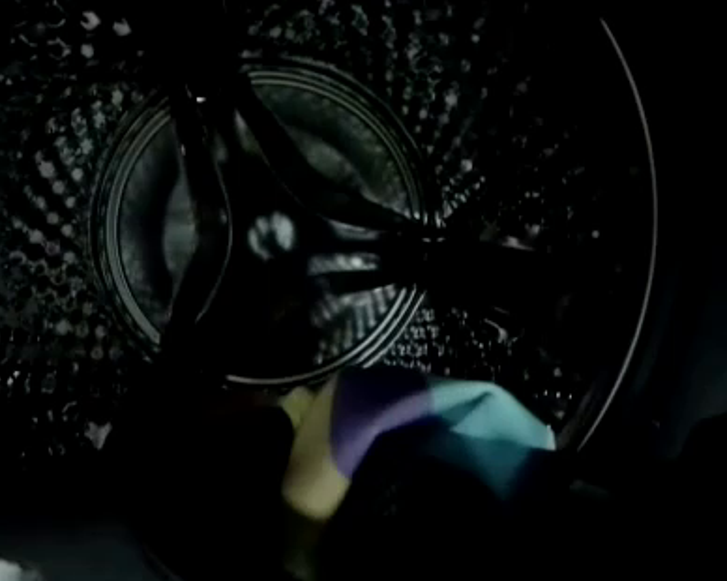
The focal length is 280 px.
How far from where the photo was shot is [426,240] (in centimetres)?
46.8

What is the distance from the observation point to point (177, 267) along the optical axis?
336mm

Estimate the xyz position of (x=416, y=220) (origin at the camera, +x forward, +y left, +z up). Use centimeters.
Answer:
(46.3, -9.0, 11.6)

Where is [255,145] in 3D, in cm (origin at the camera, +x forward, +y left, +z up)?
(32.6, 13.8, 19.3)

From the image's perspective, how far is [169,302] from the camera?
34.2 centimetres

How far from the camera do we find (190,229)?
1.086 feet

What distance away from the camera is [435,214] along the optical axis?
449 mm

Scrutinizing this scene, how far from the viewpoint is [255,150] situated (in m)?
0.330

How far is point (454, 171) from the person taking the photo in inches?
14.75

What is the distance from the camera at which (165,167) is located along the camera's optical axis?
296 mm

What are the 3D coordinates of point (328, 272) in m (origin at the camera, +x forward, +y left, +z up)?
(0.443, 0.054, 0.028)

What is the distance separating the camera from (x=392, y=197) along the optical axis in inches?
17.34

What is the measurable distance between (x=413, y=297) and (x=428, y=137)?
260 millimetres
